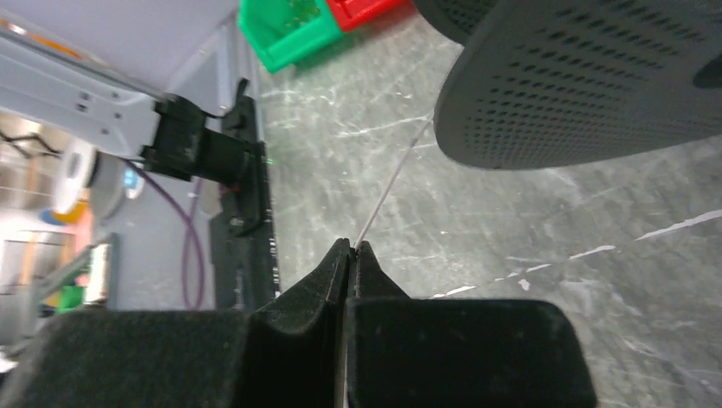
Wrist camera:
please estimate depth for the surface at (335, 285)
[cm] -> about 9.4cm
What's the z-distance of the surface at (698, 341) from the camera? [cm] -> about 20.8cm
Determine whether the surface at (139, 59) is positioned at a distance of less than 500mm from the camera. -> nope
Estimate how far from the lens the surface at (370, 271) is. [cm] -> about 10.4cm
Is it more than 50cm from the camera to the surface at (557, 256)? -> nope
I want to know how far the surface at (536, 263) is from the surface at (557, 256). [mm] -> about 15mm
